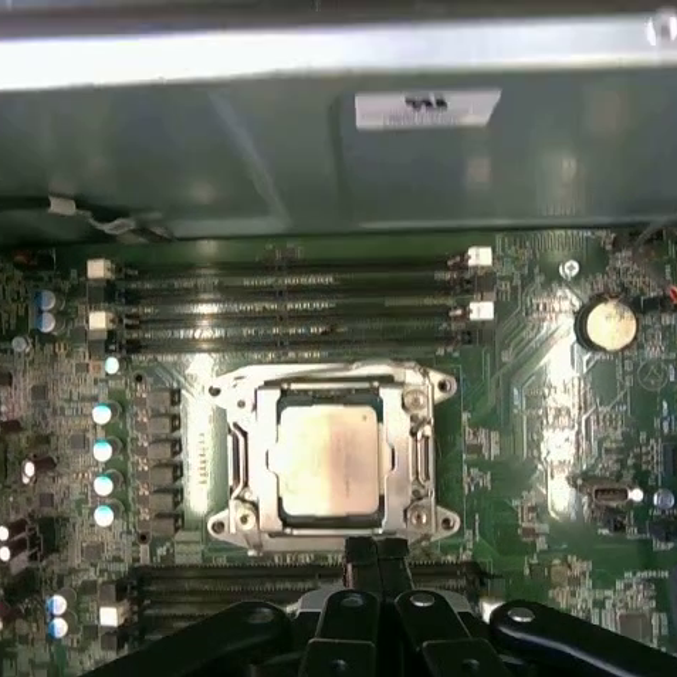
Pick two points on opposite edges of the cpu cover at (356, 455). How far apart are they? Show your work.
Actual size ≈ 8.2 cm
Opposite edges: (229, 459), (434, 454)
Size in pixels = √((434 − 229)² + (459 − 454)²) = 205 px
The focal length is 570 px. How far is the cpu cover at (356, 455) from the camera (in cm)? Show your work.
Distance from the camera = focal length × actual size / size in pixels = 570 × 8.2 / 205 = 22.8 cm
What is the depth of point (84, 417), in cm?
23.4
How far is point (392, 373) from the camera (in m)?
0.23
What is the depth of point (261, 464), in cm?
22.5
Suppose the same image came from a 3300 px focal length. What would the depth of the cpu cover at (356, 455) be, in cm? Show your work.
Distance from the camera = focal length × actual size / size in pixels = 3300 × 8.2 / 205 = 132.0 cm
